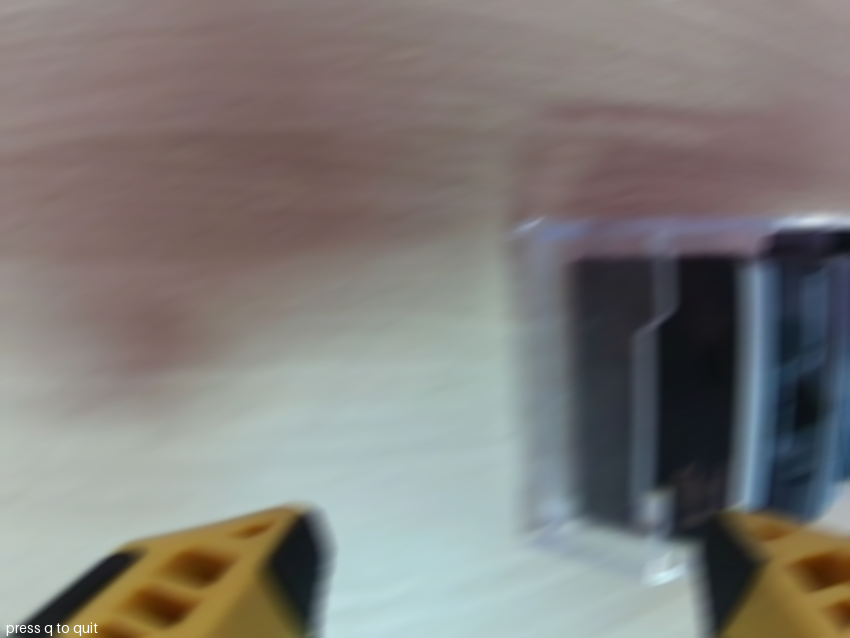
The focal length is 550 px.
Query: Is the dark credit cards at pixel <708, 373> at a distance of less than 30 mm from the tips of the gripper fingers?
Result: no
